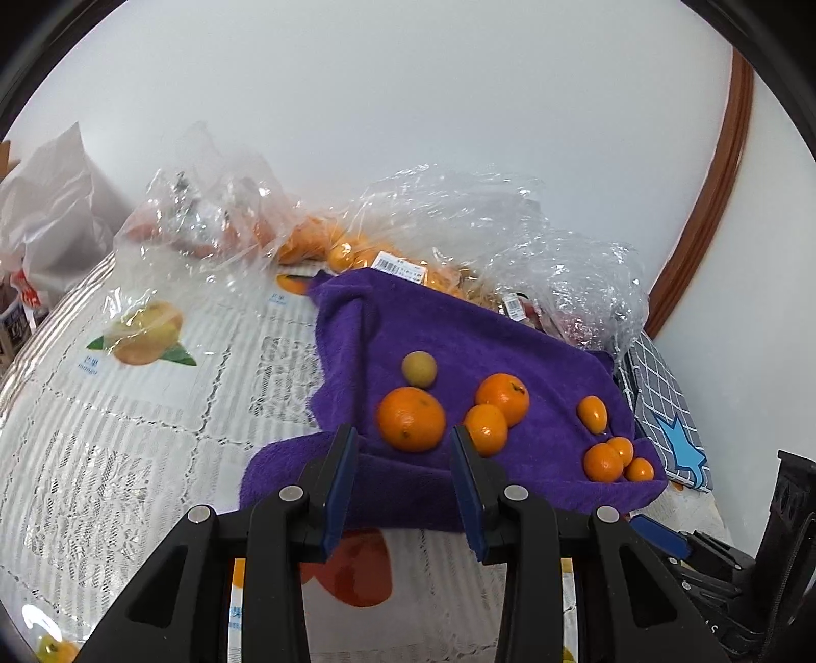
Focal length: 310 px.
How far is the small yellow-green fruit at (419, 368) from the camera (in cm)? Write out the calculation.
Actual span ≈ 2.7 cm
Opposite edges: (401, 365), (437, 372)
Span in pixels = √((437 − 401)² + (372 − 365)²) = 37 px
Depth = focal length × actual span ÷ span in pixels = 310 × 2.7 ÷ 37 = 22.6 cm
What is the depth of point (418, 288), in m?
0.301
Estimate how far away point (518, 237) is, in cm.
39.7
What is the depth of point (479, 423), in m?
0.198
